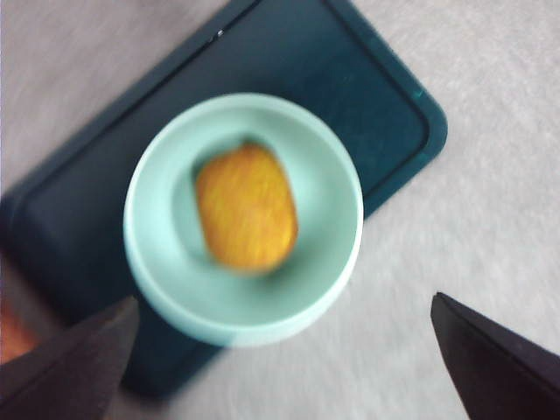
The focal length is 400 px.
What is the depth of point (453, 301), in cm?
11.4
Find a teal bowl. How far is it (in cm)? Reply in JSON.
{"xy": [167, 289], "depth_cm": 21.1}
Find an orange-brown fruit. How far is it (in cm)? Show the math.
Position in the image: (245, 219)
Edge pixels: (233, 148), (260, 271)
Size in the image = sqrt((260 - 233)^2 + (271 - 148)^2) = 126 px
True size: about 7.2 cm
Depth = focal length * true size / size in the image = 400 * 7.2 / 126 = 22.9 cm
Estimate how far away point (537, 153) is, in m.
0.270
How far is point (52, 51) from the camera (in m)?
0.264
